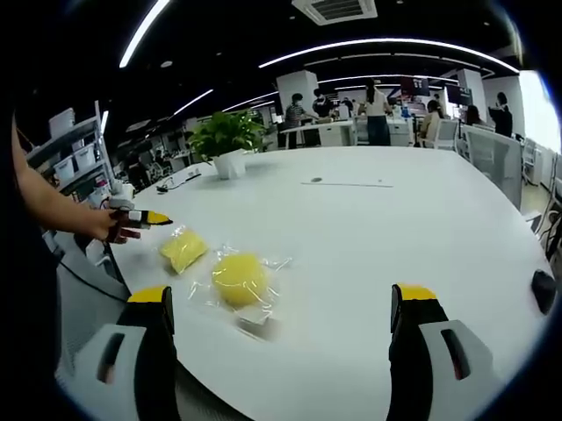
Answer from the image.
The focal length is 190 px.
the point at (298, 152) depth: 44in
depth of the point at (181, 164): 200in
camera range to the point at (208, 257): 14in
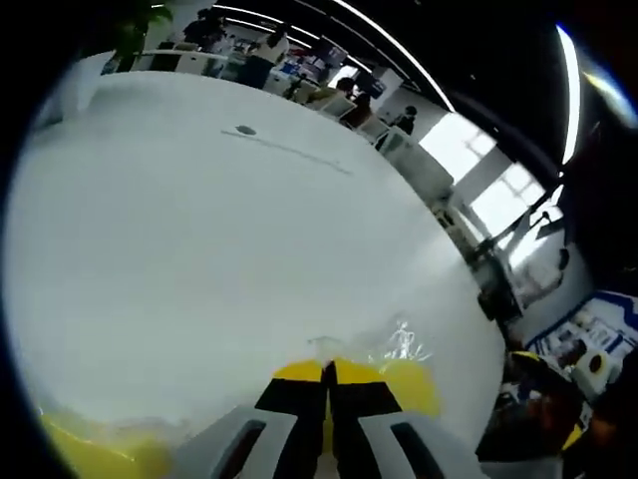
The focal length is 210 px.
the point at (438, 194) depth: 35in
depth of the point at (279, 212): 9in
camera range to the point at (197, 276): 5in
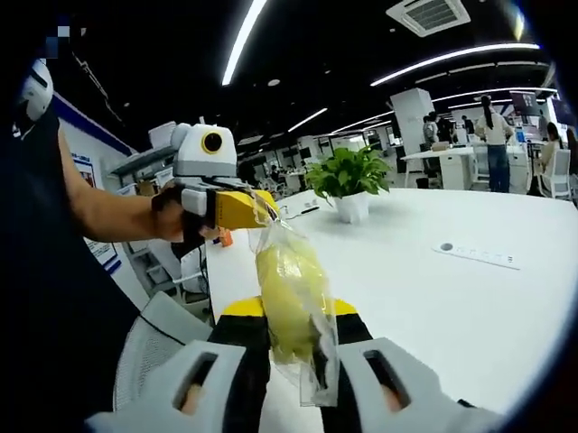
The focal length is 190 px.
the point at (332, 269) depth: 20in
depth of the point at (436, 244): 17in
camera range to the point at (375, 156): 28in
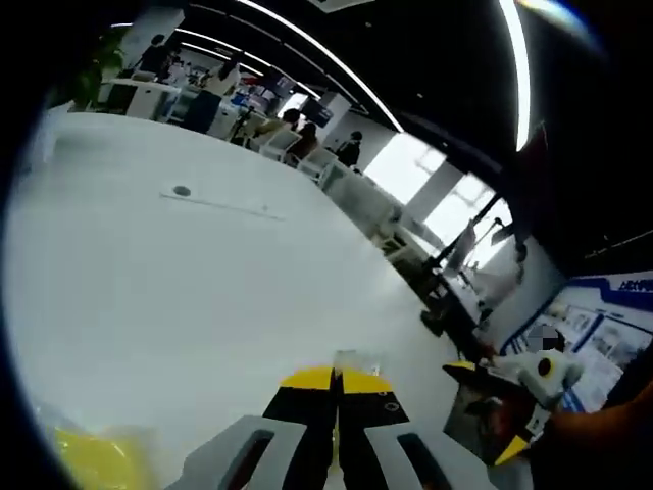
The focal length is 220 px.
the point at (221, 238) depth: 12in
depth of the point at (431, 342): 20in
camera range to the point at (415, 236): 97in
